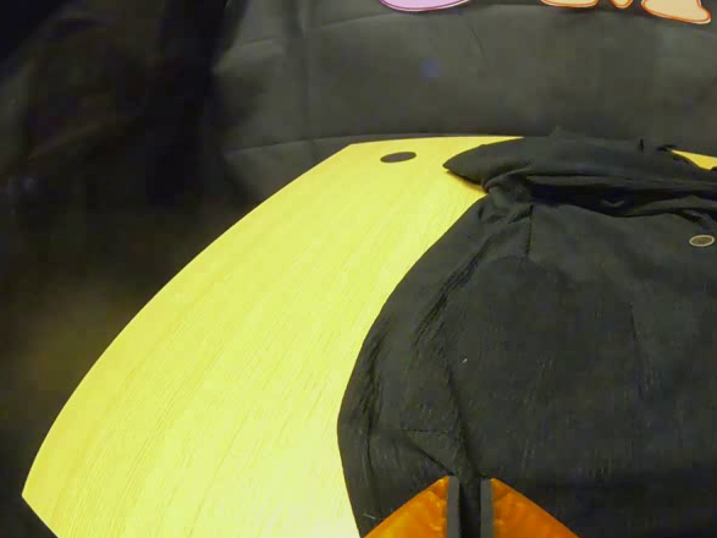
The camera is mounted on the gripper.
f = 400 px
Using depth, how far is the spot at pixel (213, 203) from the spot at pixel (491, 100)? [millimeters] 693
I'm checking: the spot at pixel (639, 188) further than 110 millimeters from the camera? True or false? True.
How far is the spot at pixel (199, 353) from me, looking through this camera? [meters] 0.234
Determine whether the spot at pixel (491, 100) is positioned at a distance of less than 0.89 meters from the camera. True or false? True.
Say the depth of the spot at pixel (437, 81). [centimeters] 71.8
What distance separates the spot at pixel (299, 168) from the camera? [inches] 36.0
